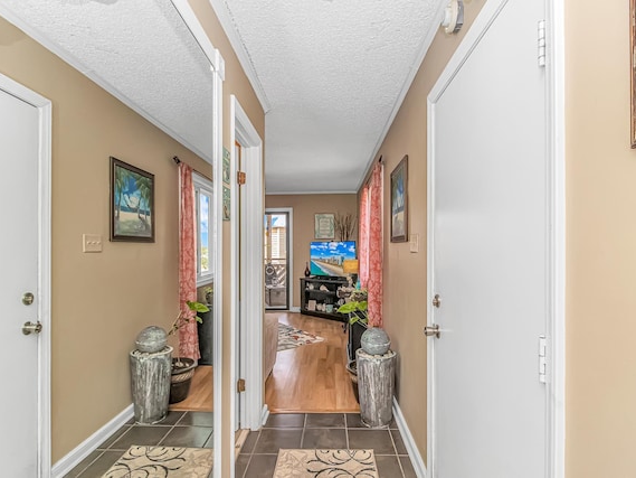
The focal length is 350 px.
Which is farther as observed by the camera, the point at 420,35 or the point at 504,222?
the point at 420,35

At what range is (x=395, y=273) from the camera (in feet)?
9.80

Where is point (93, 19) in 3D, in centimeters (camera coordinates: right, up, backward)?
(-50, 49, -79)

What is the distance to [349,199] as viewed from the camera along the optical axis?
303 inches

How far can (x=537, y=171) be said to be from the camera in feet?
2.96

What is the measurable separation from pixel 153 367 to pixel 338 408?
2285 mm

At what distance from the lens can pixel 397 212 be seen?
9.38 ft

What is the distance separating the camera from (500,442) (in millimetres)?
1091

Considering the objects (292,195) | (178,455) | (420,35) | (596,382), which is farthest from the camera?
(292,195)

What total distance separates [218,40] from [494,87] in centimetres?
124

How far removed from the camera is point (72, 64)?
72 cm

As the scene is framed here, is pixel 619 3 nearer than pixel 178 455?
Yes

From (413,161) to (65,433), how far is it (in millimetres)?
2180

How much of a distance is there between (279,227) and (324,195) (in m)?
1.22

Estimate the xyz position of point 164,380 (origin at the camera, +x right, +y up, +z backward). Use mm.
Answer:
(-481, -441, -1111)

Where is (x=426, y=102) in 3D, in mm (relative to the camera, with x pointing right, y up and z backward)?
(607, 765, -1978)

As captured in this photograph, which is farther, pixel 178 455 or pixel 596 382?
pixel 178 455

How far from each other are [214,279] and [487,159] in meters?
1.16

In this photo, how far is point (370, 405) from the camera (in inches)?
105

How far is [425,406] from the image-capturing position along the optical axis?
1.99m

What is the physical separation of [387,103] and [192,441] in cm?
261

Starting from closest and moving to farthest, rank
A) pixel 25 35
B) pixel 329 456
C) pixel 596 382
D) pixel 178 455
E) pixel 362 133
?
1. pixel 25 35
2. pixel 596 382
3. pixel 178 455
4. pixel 329 456
5. pixel 362 133

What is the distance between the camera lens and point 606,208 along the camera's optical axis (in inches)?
27.1
